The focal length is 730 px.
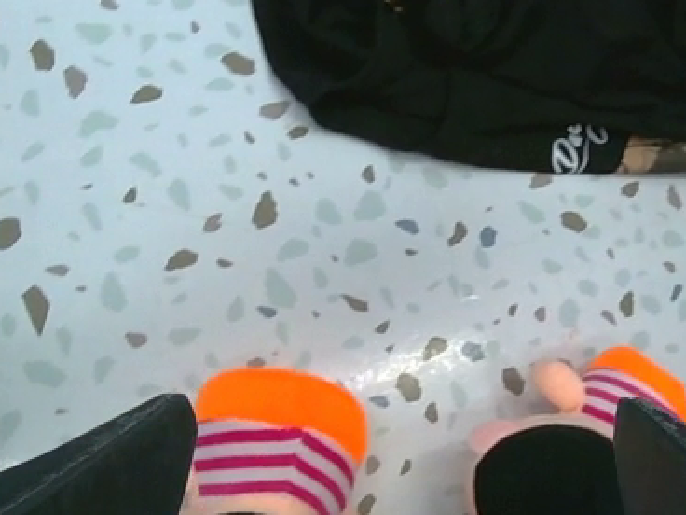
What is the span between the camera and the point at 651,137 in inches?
20.67

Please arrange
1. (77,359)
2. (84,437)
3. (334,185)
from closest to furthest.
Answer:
1. (84,437)
2. (77,359)
3. (334,185)

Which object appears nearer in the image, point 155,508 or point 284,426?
point 155,508

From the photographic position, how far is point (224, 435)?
1.129 ft

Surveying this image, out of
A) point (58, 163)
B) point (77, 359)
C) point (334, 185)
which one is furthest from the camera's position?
point (334, 185)

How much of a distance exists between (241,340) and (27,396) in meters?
0.112

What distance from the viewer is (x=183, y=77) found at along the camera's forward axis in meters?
0.474

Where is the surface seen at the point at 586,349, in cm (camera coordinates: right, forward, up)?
(16.6, 47.7, -6.3)

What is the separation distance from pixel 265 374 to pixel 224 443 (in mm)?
41

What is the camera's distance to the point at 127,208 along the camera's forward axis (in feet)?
1.438

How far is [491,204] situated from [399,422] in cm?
16.6

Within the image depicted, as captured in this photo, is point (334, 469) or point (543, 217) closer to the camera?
point (334, 469)

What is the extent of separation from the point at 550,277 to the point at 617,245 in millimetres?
65

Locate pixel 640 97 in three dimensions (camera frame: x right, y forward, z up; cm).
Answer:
(22.0, 52.0, 11.9)

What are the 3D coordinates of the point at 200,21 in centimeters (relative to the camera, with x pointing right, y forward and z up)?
(-9.0, 49.1, 15.1)

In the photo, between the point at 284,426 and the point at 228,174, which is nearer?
the point at 284,426

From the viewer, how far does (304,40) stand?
1.542ft

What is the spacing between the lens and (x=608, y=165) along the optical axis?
523 mm

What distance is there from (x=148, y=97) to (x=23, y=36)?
77mm

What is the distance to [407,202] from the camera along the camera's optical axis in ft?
1.583

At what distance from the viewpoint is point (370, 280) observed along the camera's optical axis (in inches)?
18.02

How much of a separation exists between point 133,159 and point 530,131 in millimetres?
264

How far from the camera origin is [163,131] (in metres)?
0.459
